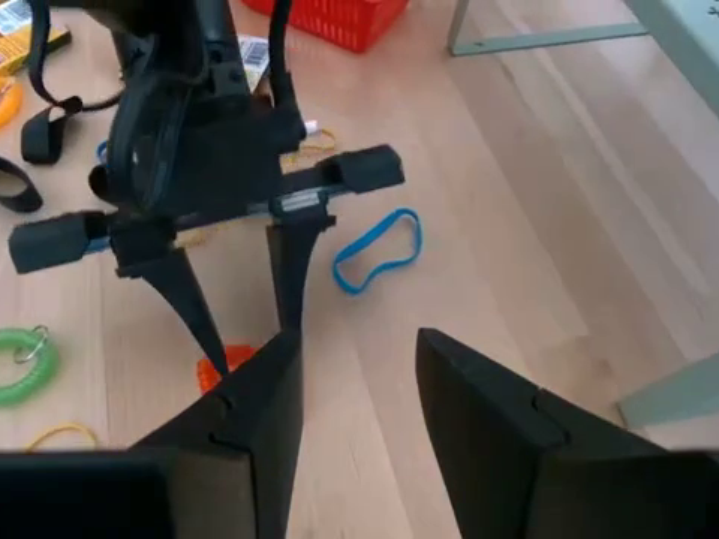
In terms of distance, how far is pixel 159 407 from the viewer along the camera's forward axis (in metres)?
0.25

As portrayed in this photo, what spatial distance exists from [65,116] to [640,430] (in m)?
0.41

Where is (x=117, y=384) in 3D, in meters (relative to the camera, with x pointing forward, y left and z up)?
(0.254, 0.132, -0.063)

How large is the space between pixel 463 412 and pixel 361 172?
0.17 meters

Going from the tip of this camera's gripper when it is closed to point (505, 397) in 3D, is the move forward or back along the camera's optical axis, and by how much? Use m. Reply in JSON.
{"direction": "back", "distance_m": 0.036}

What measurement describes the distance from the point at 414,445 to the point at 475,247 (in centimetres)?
13.2

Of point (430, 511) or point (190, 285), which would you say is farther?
point (430, 511)

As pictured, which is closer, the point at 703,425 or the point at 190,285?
the point at 190,285

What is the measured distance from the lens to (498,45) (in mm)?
423

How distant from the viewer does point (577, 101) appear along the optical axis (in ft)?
1.31

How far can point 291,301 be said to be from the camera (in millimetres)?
239

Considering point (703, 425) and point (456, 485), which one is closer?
point (456, 485)

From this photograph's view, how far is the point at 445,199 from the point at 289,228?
14.6 cm

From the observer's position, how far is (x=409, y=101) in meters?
0.38

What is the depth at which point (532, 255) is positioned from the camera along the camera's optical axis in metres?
0.32

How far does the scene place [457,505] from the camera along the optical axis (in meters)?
0.09

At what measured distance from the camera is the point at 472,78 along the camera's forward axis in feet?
1.31

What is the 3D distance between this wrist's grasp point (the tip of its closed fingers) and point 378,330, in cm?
17.8

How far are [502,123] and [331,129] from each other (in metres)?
0.13

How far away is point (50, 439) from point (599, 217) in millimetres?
362

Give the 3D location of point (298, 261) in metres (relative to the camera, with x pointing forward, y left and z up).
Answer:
(0.234, 0.030, 0.004)

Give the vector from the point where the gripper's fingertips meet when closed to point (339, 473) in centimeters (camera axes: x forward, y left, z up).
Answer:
(13.6, 1.2, -8.5)

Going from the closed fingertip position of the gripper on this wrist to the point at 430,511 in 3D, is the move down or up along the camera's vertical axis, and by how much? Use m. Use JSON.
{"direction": "down", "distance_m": 0.101}

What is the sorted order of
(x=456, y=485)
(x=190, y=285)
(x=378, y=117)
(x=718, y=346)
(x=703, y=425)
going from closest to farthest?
(x=456, y=485) < (x=190, y=285) < (x=703, y=425) < (x=718, y=346) < (x=378, y=117)

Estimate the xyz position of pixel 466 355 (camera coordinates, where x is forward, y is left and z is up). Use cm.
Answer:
(9.1, -1.9, -1.6)

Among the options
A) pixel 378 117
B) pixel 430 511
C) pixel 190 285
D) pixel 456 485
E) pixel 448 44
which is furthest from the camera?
pixel 448 44

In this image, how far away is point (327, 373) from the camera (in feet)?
0.89
